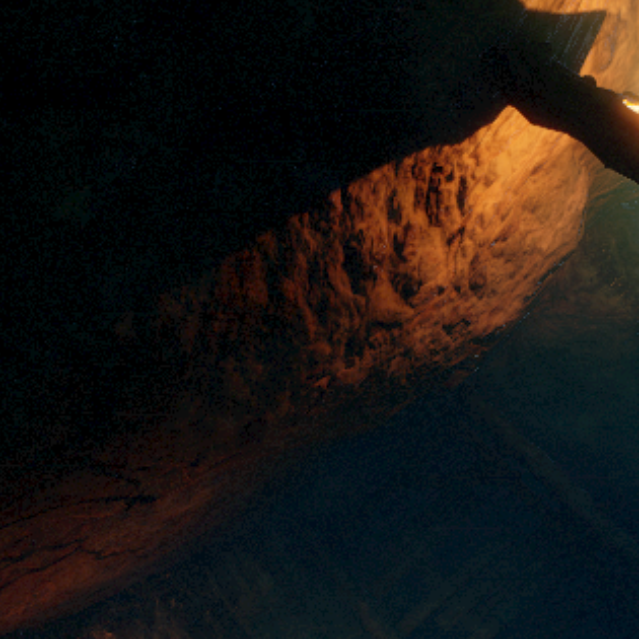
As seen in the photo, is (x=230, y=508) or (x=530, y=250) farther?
(x=230, y=508)

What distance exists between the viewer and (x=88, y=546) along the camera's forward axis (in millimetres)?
6509

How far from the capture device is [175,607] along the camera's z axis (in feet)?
30.1

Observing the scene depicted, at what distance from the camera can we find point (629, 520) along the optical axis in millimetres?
9886

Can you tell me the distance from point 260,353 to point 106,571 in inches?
171

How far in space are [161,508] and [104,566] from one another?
4.41ft

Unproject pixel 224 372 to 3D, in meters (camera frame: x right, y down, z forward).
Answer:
(-0.73, 0.43, 4.87)

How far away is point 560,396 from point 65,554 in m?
8.08

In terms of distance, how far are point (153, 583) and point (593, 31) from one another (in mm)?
8506

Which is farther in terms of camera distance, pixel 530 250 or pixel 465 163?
pixel 530 250

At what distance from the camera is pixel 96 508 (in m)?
5.24

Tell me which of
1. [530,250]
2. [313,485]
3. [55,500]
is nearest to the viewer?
[55,500]

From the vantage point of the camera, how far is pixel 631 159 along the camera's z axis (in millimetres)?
4424

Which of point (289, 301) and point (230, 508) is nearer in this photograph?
point (289, 301)

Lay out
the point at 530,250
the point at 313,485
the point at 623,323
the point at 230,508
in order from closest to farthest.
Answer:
the point at 530,250, the point at 230,508, the point at 623,323, the point at 313,485

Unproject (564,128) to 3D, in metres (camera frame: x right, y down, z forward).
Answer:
(1.68, -1.26, 4.77)

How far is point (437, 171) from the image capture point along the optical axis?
5.88 m

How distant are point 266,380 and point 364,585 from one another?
683 cm

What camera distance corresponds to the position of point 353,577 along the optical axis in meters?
9.98

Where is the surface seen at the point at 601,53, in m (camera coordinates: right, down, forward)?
(2.68, -2.47, 6.76)

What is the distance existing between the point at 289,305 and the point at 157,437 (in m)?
1.45

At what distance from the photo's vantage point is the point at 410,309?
6460 millimetres

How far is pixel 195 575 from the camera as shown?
9.51 metres
